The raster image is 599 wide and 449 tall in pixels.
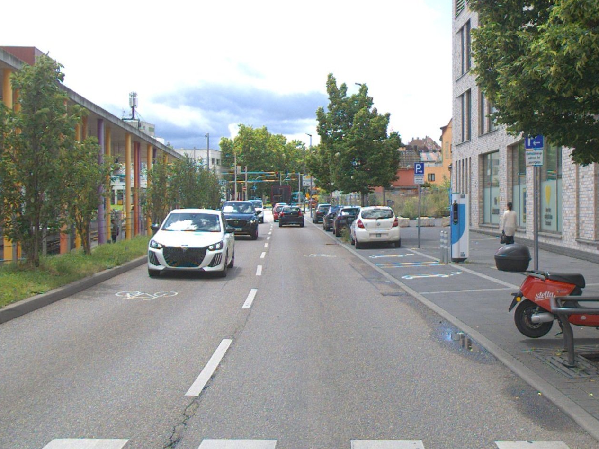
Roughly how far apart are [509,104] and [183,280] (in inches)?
400

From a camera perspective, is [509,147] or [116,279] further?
[509,147]

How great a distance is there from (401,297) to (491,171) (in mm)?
22547

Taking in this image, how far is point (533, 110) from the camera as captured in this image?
25.8 ft

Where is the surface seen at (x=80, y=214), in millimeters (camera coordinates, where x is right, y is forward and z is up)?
(-5422, 19594, 253)

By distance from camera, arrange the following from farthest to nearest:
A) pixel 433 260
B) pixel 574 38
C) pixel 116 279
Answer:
pixel 433 260, pixel 116 279, pixel 574 38

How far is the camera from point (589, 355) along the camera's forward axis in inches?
311

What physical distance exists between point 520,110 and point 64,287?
8.83 m

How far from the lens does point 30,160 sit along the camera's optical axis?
1500cm

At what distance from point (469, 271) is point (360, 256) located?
6.97m

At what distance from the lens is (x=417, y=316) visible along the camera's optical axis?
11.3 meters

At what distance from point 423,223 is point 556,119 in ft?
124

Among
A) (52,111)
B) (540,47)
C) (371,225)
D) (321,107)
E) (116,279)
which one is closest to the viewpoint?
(540,47)

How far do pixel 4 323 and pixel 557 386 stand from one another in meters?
7.07

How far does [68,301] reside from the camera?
1278 cm

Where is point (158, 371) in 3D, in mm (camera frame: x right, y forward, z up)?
(-1343, 7485, -1337)

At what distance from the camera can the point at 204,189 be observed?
147 feet

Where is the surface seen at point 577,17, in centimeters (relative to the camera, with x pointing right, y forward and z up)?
(222, 592, 158)

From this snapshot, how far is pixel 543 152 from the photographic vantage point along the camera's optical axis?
1434 cm

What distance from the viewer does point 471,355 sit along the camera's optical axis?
8.33 metres

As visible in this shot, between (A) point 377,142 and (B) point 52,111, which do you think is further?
(A) point 377,142

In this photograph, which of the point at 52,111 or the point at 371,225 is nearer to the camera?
the point at 52,111

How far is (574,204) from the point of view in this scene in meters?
20.8
